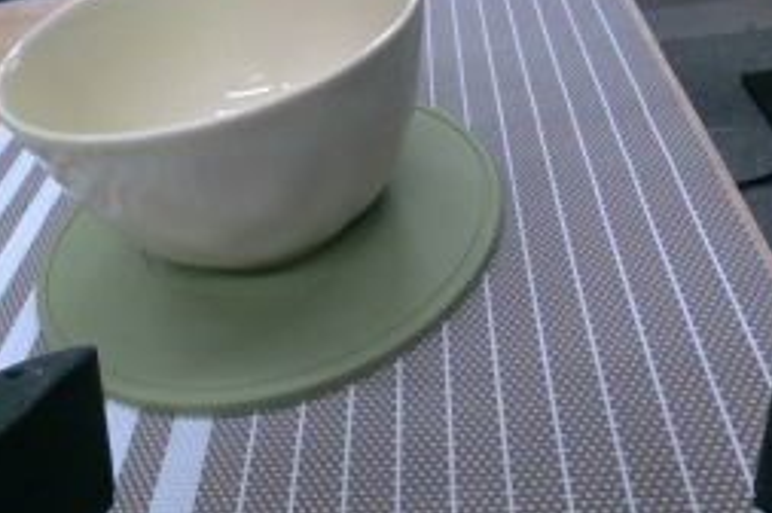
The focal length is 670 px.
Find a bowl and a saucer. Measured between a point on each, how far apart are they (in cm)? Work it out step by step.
Bowl: pixel (205, 93), depth ≈ 24.6 cm
Saucer: pixel (224, 343), depth ≈ 19.2 cm
Offset across the image ≈ 9.3 cm
Depth offset = 24.6 − 19.2 = 5.4 cm
Straight-line distance = √(offset across the image² + depth offset²) = √(9.3² + 5.4²) = 10.8 cm
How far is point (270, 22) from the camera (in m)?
0.24
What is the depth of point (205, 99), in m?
0.25
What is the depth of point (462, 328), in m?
0.19
